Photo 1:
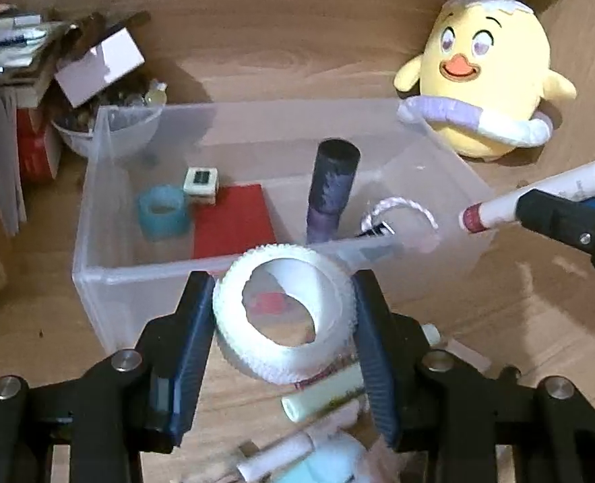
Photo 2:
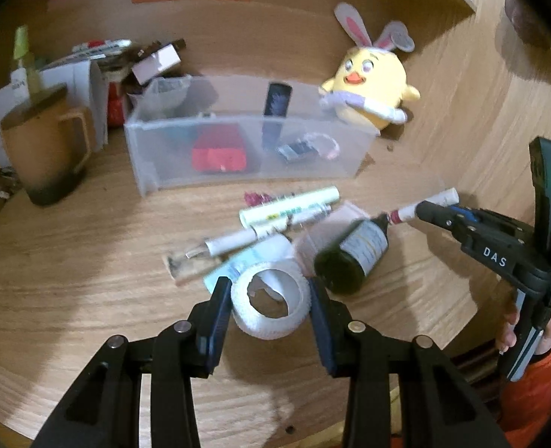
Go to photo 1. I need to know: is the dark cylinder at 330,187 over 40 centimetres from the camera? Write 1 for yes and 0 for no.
0
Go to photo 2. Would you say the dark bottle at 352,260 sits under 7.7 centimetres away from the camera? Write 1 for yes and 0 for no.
0
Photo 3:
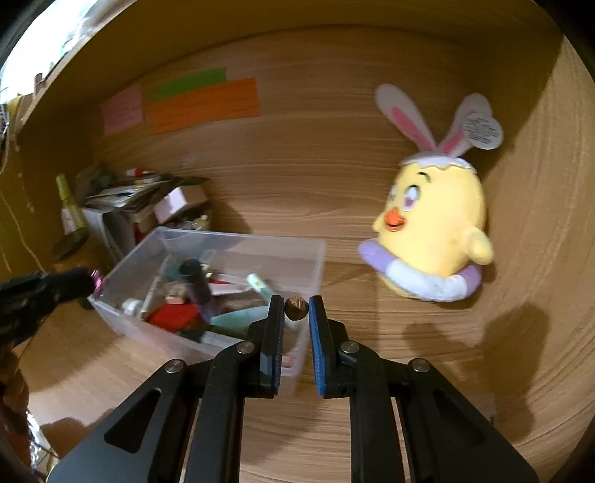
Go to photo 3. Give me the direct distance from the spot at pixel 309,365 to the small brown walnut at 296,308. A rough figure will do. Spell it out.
thirteen centimetres
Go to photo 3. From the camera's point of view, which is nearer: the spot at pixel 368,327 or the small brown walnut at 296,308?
the small brown walnut at 296,308
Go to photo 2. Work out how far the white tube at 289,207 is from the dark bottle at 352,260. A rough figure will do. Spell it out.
eight centimetres
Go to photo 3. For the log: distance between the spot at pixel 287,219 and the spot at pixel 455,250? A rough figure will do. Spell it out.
twenty-seven centimetres
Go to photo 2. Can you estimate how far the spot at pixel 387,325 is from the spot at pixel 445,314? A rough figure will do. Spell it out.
eight centimetres
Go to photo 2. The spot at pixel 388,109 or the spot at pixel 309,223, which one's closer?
the spot at pixel 309,223
